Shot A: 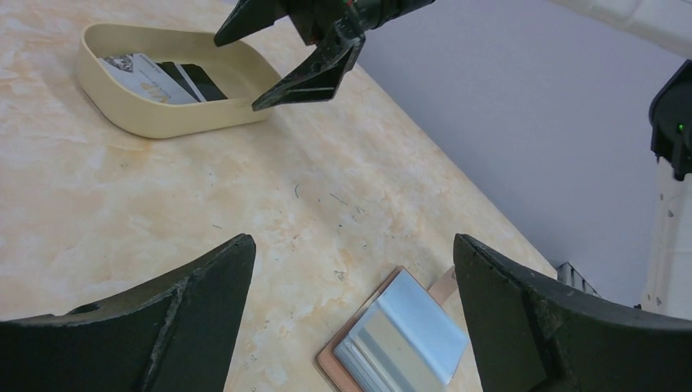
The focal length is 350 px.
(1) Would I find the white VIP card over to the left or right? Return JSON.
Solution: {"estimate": "left"}
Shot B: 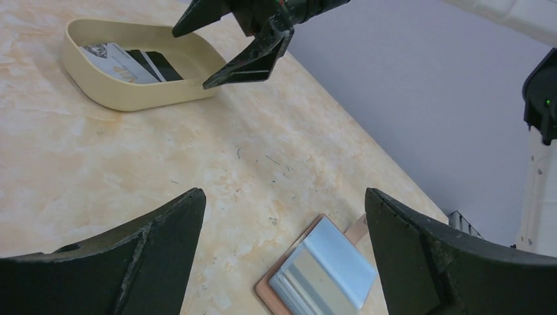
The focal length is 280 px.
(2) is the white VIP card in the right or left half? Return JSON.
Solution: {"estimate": "left"}
